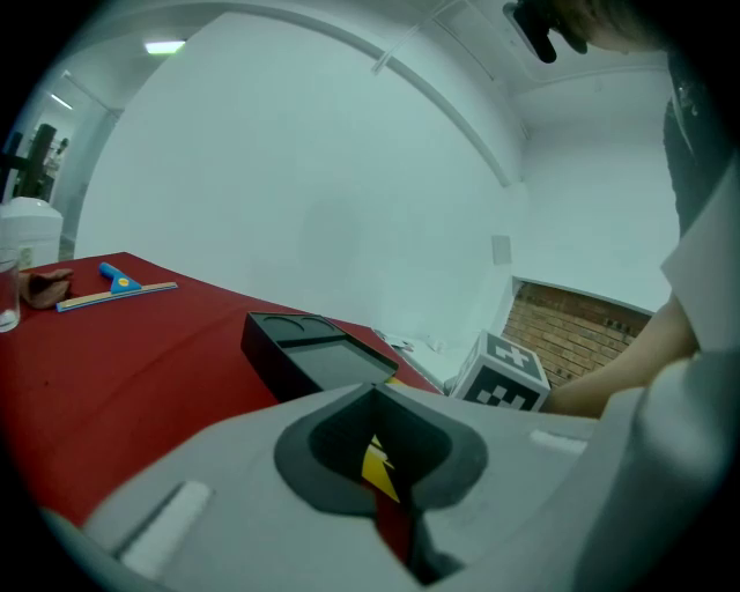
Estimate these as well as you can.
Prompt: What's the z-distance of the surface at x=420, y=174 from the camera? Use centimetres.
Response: That's 76.1 centimetres.

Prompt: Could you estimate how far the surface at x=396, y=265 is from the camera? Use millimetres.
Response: I'd estimate 821 millimetres.

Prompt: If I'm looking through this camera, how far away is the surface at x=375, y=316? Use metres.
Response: That's 0.837 metres.

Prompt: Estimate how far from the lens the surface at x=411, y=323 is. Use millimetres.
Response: 944 millimetres.

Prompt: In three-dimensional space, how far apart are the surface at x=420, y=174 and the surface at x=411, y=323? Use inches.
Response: ~31.1 inches

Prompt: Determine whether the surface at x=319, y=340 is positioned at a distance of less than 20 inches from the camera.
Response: Yes

